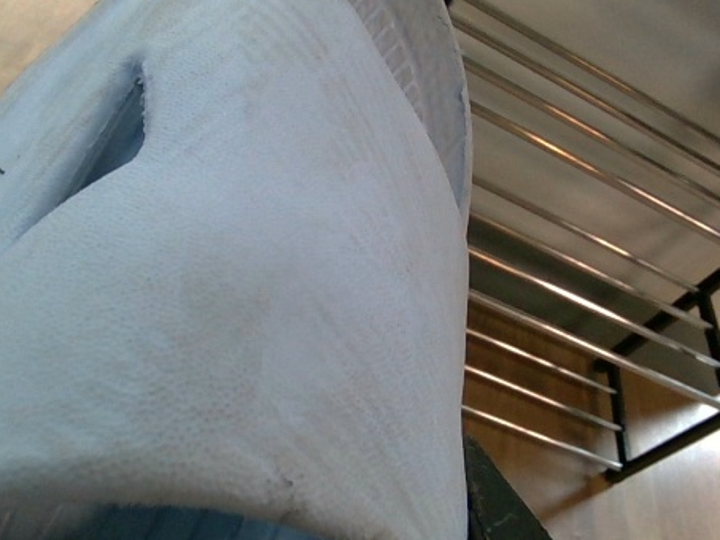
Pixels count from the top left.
Q: Guess how far pixel 228,254 is from the lens.
A: 6.2 centimeters
Q: Report the depth value at pixel 123,172.
A: 7.0 centimeters
Q: how far away is pixel 302,212 from the camera in this shot
A: 6.9 centimeters
Q: In three-dimensional space, how far apart are pixel 374,501 and pixel 220,254?
A: 2.9 centimeters
Q: Give me the direct distance from pixel 228,254 to pixel 685,513.
A: 81.6 centimeters
Q: Distance of pixel 385,539 from the lens?
A: 6.2 centimeters
Q: how far away is pixel 685,513 from the camera in this shot
A: 71.2 centimeters
